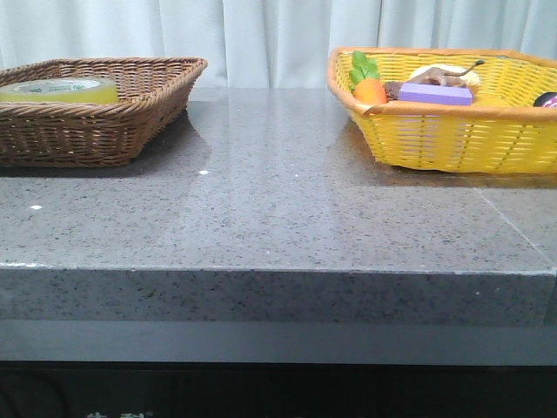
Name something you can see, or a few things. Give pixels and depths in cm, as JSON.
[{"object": "yellow-green packing tape roll", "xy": [41, 91], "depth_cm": 46.9}, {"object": "brown wicker basket", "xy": [150, 90], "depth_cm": 65.7}, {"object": "yellow woven basket", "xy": [502, 131], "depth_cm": 33.9}, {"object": "white curtain", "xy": [244, 43], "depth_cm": 79.9}]
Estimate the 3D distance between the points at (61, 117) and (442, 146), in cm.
31.5
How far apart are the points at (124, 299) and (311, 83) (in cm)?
67.4
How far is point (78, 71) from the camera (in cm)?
65.7
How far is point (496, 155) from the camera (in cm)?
35.3
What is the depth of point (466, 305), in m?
0.257
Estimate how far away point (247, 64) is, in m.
0.815
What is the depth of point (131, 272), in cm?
25.4
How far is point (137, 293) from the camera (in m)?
0.260
